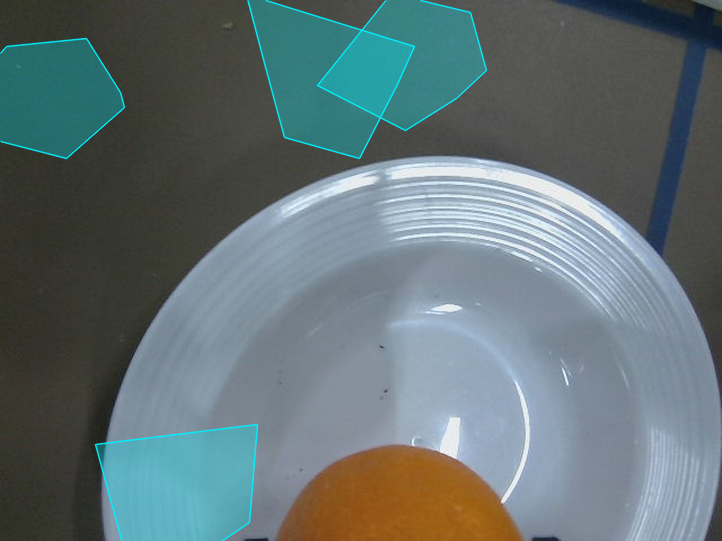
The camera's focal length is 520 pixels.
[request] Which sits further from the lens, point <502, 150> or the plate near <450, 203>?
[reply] point <502, 150>
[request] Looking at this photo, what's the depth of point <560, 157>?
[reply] 8.4 inches
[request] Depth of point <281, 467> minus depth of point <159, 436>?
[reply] 1.2 inches
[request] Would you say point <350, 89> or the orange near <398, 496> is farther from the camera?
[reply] point <350, 89>
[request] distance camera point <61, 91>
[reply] 7.2 inches
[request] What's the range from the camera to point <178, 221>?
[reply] 7.5 inches
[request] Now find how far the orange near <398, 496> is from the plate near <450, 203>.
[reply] 3.6 inches
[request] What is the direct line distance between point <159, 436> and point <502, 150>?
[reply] 6.4 inches
